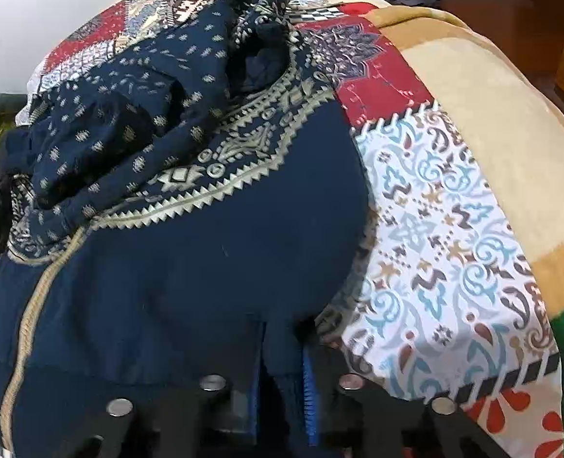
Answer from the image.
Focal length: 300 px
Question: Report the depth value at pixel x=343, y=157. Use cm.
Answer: about 16.3 centimeters

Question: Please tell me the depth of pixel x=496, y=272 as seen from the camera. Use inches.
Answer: about 4.2 inches

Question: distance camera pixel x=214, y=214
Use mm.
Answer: about 170 millimeters

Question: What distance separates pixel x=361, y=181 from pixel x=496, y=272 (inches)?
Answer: about 3.2 inches

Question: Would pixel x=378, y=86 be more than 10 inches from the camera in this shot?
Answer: no

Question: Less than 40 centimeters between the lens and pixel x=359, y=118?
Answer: yes

